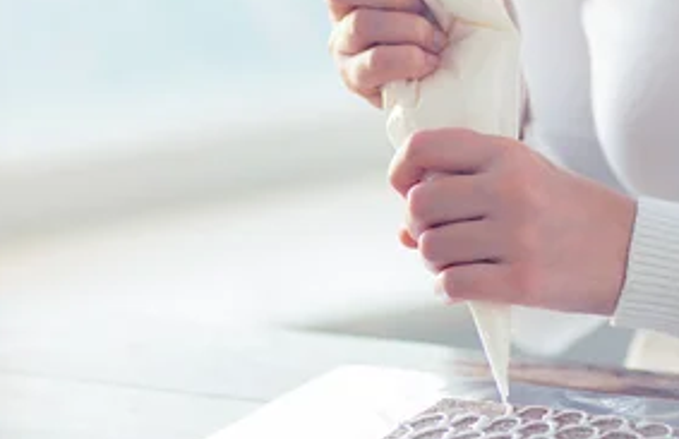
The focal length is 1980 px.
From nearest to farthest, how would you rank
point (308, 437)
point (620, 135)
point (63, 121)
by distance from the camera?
point (308, 437) → point (620, 135) → point (63, 121)

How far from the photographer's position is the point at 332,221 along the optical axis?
9.22ft

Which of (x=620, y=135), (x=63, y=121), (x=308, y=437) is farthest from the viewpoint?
(x=63, y=121)

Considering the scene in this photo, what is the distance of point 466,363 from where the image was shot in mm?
1368

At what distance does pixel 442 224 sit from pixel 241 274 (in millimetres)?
1398

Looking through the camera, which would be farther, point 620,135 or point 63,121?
point 63,121

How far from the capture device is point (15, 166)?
256cm

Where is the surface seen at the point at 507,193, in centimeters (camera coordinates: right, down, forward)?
(10, -2, 122)

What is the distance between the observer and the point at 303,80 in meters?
2.90

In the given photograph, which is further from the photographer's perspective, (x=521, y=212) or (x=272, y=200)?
(x=272, y=200)

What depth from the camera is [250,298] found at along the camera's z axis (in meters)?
2.55

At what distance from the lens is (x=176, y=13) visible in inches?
110

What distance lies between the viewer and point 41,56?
266 centimetres

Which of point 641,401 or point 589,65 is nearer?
point 641,401

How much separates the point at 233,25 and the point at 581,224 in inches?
63.2

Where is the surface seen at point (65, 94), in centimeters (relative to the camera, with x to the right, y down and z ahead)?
(-37, -17, 268)

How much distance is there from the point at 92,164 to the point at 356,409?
1.48 meters

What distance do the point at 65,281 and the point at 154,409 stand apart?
126 cm

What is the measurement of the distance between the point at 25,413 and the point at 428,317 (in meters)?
1.43

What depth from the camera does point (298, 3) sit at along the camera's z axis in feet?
9.53

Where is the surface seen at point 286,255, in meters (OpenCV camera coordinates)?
(-0.07, 0.05, 2.68)

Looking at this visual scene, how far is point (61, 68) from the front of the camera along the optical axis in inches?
105

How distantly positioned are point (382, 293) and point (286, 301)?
14 centimetres
